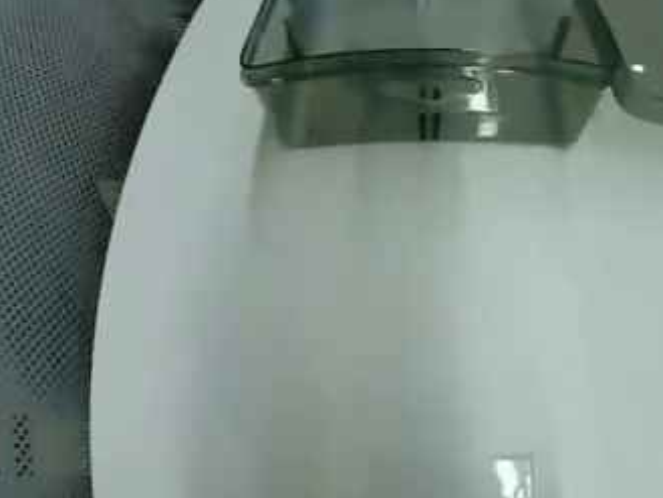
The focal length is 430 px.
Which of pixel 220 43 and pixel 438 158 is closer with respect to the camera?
pixel 438 158

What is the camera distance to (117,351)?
0.148m

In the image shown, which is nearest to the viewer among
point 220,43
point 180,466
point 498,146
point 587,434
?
point 587,434

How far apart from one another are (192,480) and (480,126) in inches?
6.03

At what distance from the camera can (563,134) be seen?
0.132 meters

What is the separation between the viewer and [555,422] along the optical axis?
4.11 inches

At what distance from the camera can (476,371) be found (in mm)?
116

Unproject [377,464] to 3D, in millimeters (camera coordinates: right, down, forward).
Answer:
(12, 62, 112)

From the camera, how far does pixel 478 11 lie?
0.180m

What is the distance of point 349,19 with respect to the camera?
0.628 ft

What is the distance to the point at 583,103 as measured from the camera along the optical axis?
11.3cm

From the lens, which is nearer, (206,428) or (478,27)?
(206,428)

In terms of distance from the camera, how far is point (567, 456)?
0.099 m

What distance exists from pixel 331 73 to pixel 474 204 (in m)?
0.064

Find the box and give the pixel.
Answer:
[430,47]

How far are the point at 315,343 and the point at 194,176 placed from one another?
0.089 meters

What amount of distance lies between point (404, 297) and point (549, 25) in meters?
0.152

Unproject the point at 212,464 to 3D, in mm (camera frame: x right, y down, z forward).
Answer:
(-42, 66, 123)
